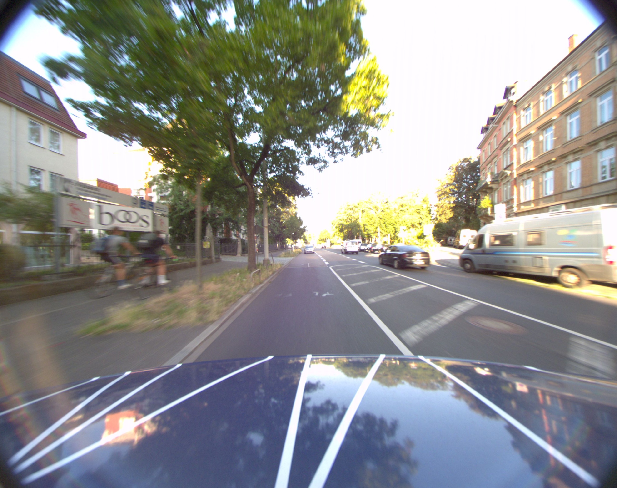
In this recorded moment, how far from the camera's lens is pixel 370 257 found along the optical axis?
2154 centimetres

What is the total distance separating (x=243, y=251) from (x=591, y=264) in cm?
2487

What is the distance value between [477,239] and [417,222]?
31.4m

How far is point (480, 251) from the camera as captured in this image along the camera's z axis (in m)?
10.2

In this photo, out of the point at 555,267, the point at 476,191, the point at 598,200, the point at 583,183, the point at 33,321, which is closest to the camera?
the point at 33,321

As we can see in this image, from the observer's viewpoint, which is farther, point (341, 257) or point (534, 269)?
point (341, 257)

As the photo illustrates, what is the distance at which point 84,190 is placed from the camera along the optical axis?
7.95 meters

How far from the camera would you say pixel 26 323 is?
419 cm

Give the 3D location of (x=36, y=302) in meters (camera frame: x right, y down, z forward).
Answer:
(-6.77, 1.40, 5.36)

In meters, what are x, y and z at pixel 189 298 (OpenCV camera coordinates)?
(-3.17, 1.37, 5.71)

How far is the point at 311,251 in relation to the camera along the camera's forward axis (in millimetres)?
37087

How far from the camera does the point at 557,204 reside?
721 inches

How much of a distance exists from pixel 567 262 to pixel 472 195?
3856cm

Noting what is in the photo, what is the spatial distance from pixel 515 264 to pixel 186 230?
27.2 m

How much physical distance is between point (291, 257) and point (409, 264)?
1591 cm

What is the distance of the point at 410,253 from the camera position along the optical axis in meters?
11.2

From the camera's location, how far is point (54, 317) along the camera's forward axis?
4.51m

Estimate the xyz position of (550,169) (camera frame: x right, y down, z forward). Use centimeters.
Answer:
(2133, -682, 1916)

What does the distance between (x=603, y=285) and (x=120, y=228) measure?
701 inches

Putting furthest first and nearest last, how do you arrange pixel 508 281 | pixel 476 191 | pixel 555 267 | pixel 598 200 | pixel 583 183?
pixel 476 191
pixel 583 183
pixel 598 200
pixel 508 281
pixel 555 267

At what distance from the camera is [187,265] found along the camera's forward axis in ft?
39.2

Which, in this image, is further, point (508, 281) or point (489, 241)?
point (489, 241)

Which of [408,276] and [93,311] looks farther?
[408,276]
